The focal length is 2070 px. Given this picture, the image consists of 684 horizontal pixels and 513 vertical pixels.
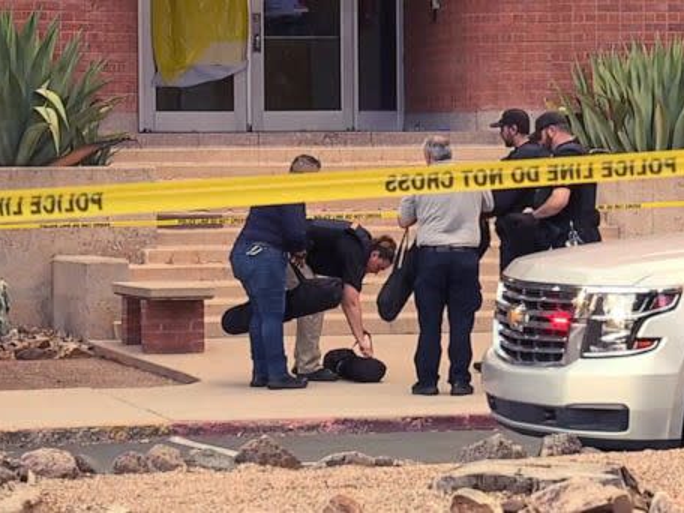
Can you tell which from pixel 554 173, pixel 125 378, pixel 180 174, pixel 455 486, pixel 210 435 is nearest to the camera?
pixel 455 486

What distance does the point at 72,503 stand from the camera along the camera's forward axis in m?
7.80

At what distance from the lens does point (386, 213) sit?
58.0 ft

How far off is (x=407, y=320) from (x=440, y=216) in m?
4.41

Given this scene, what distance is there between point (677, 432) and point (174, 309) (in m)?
7.55

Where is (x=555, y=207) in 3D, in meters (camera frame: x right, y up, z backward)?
(1.41, 0.32, -13.63)

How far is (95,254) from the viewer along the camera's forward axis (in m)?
18.1

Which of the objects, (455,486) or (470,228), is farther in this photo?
(470,228)

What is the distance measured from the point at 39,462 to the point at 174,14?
14952 mm

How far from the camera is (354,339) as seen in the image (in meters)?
15.9

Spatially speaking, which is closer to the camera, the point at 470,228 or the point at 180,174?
the point at 470,228

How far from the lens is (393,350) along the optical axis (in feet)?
53.7

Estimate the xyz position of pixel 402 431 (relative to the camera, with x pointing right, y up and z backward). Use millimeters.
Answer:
(373, -1073, -12691)

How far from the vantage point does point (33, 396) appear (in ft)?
45.5

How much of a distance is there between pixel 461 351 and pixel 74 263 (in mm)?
4688

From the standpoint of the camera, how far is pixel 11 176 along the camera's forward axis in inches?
700

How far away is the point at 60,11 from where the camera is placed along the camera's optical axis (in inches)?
859

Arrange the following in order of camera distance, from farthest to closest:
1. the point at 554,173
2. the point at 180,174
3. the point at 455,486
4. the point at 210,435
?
1. the point at 180,174
2. the point at 210,435
3. the point at 554,173
4. the point at 455,486

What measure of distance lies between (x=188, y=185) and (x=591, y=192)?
5336mm

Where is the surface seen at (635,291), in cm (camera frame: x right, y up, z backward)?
(126, -15, -887)

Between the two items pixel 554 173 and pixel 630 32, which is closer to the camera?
pixel 554 173

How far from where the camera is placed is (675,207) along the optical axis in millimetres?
19059

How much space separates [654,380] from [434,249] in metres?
4.53
